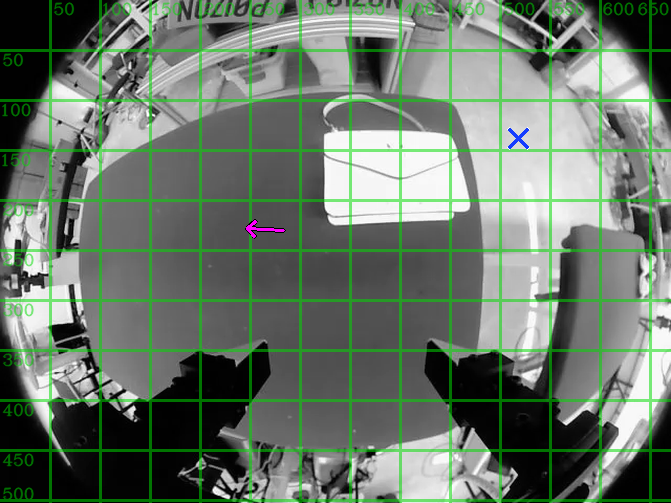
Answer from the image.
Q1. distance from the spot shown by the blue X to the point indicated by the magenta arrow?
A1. 1.728 meters

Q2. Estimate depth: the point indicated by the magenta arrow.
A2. 0.328 meters

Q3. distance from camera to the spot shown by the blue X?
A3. 1.030 meters

